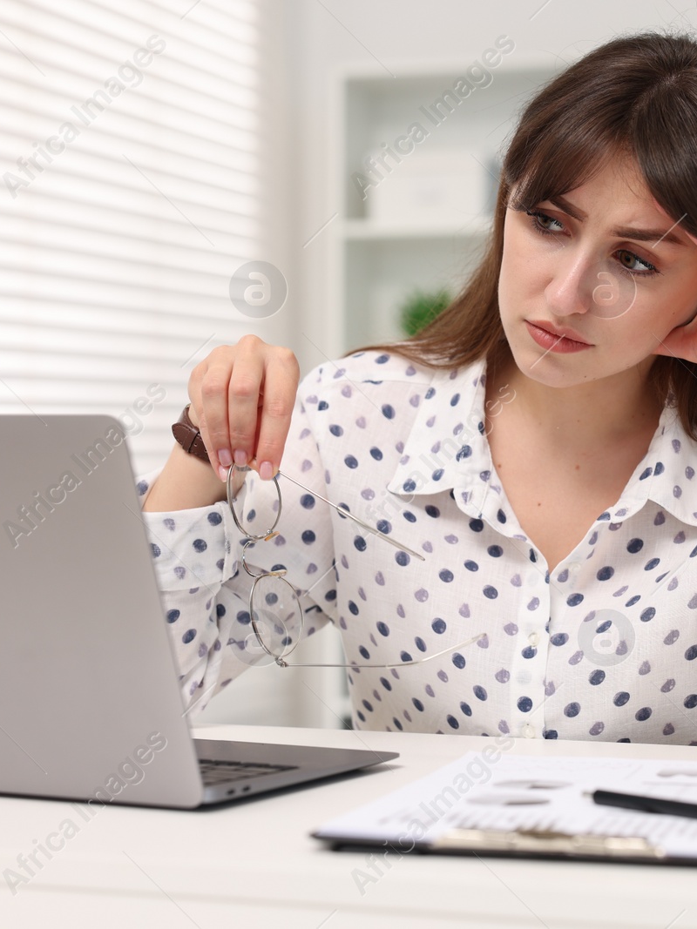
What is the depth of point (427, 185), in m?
2.676
